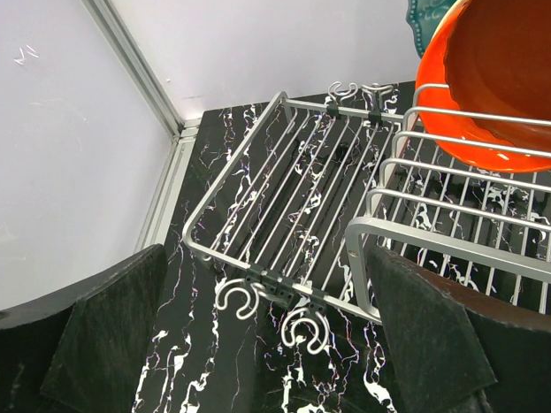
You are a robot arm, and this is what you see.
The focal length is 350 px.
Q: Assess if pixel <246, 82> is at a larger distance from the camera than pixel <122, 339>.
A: yes
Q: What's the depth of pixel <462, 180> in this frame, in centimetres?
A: 49.1 cm
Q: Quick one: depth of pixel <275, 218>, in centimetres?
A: 53.5 cm
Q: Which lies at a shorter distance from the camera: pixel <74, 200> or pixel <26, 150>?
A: pixel <26, 150>
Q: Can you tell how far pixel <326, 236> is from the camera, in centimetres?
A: 49.3 cm
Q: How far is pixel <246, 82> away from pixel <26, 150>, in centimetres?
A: 39.7 cm
